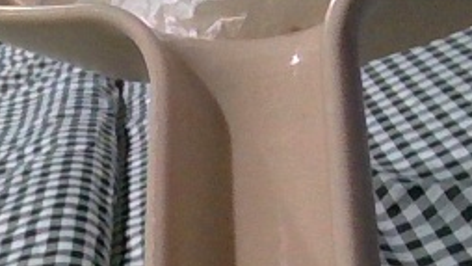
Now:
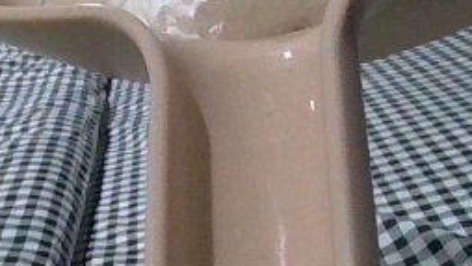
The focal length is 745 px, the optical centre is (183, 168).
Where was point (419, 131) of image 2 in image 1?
[462, 74]
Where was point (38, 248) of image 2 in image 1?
out of view
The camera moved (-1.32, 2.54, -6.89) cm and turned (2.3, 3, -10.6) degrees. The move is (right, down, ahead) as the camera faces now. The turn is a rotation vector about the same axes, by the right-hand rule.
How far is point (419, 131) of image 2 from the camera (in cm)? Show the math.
Same point in image 1: (462, 74)
Lens distortion: small
Without the rotation = (462, 74) rotated by (-2.3, -3, 10.6) degrees = (427, 154)
Disparity in y = 154 − 131 = 23 px
Pixels from centre = 154 − 168 = -14 px
Depth = (focal length × move down − pixels from centre × move ahead) / disparity = (745 × 2.54 − (-14) × (-6.89)) / 23 = (1892.3 − 96.46) / 23 = 1795.84 / 23 = 78.1 cm
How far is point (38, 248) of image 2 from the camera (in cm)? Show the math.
Same point in image 1: out of view, so can't triangulate
Depth ≈ 60.7 cm
